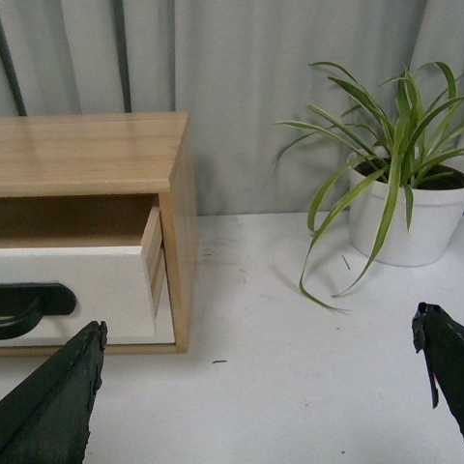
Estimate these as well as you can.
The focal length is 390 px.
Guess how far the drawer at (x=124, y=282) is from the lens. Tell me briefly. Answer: The depth of the drawer at (x=124, y=282) is 25.7 centimeters.
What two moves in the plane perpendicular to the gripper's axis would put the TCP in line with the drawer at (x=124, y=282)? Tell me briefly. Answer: Shift 6.8 centimeters left and 8.6 centimeters down.
